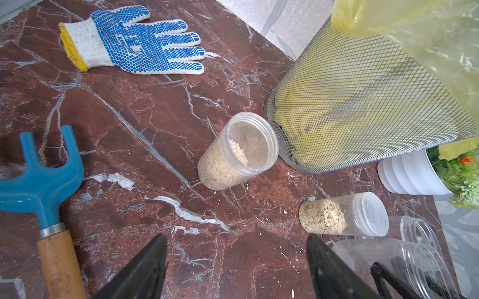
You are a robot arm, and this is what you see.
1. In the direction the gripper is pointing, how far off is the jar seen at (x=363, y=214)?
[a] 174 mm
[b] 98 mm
b
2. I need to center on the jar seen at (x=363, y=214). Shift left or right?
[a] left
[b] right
b
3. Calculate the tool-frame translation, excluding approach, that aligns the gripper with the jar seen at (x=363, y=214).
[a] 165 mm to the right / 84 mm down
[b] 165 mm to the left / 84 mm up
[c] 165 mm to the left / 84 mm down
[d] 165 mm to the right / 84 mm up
a
